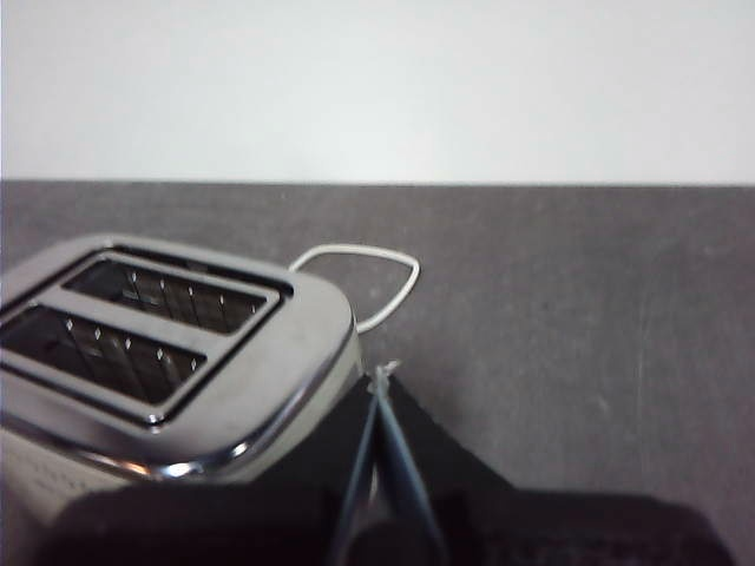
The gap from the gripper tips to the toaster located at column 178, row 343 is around 19.3 centimeters.
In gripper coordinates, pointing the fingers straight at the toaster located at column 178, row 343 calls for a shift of 11.3 centimeters left and 6.4 centimeters down.
